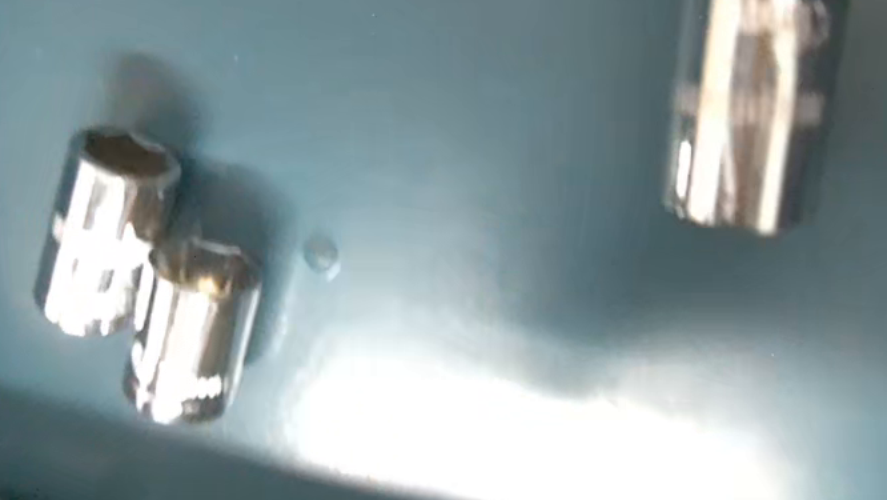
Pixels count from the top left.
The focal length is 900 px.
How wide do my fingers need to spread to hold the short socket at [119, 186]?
14 mm
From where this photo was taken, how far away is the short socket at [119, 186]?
125 mm
